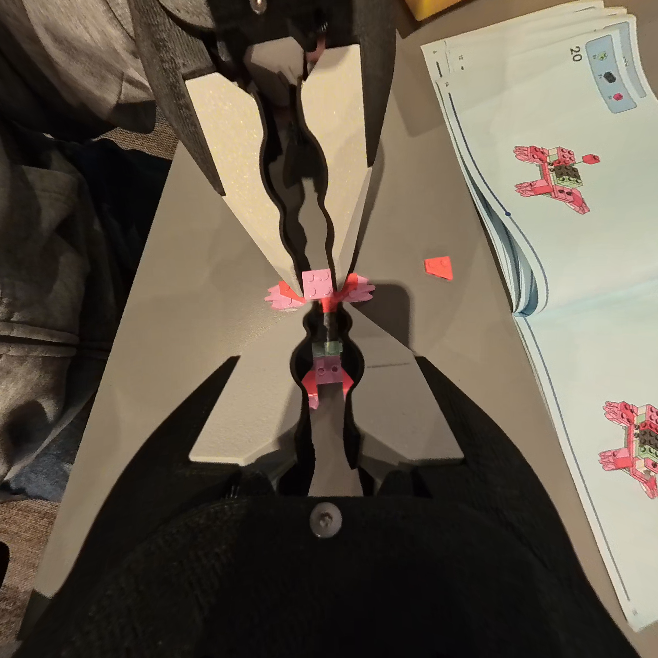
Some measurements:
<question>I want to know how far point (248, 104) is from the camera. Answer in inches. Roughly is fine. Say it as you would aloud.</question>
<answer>Four inches.</answer>
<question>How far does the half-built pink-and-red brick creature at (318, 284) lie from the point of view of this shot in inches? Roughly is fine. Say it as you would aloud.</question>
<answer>Six inches.</answer>
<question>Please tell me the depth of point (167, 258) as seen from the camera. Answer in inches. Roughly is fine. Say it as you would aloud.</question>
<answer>Seven inches.</answer>
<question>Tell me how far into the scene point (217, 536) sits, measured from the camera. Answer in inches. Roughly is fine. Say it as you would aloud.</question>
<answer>Two inches.</answer>
